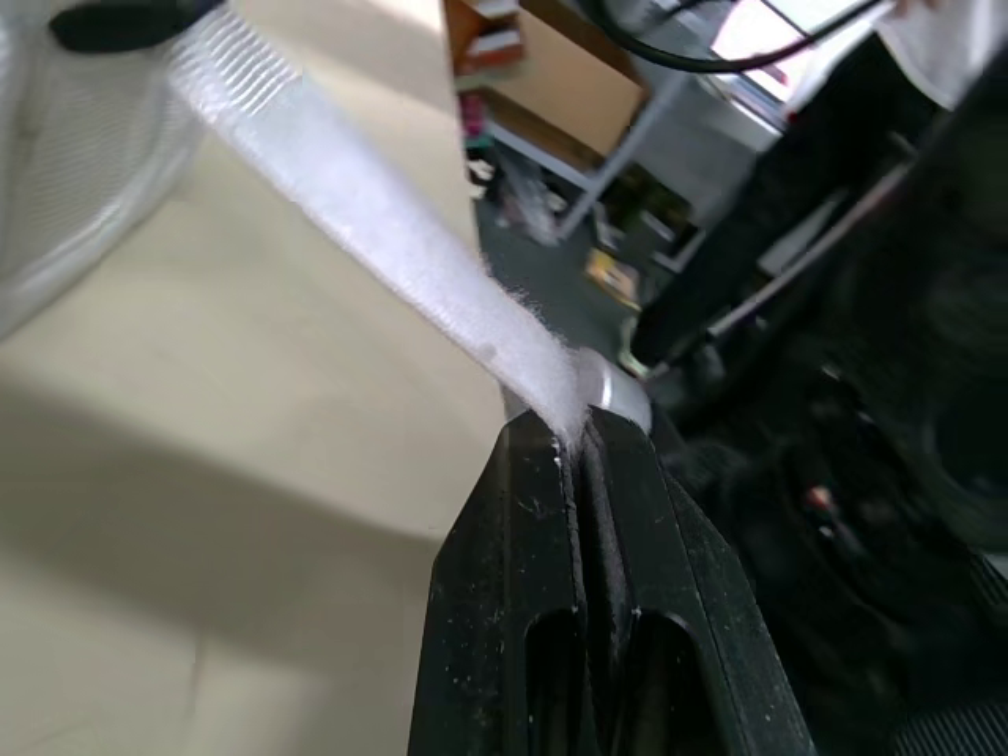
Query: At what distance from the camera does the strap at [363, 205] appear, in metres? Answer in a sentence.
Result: The distance between the lens and the strap at [363, 205] is 0.074 m.
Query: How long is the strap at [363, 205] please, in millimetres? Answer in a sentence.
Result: The longest visible dimension of the strap at [363, 205] is 64 mm.
